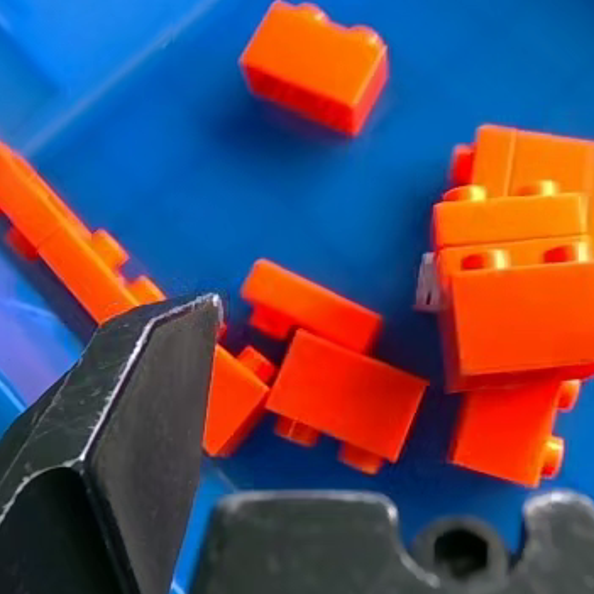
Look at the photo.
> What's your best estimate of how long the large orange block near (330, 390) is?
around 30 millimetres
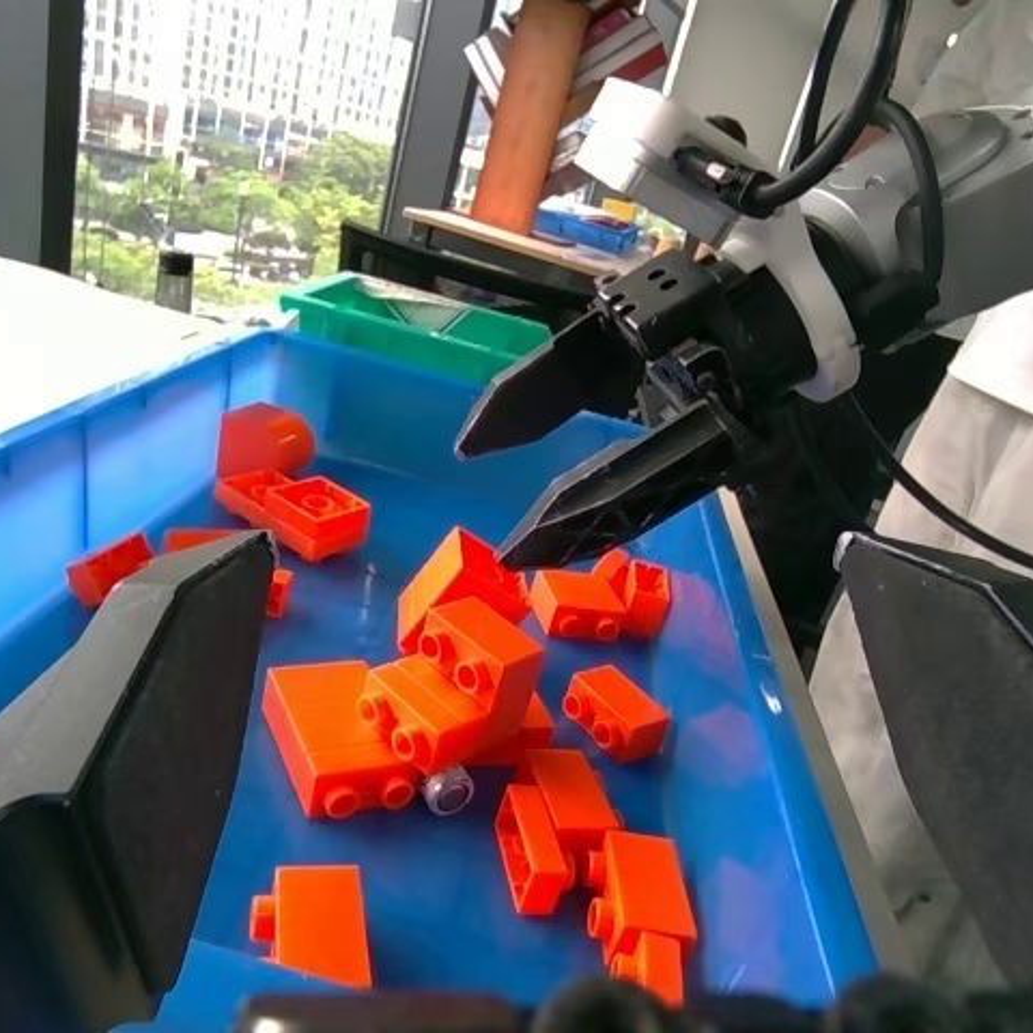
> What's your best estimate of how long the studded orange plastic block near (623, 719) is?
around 36 millimetres
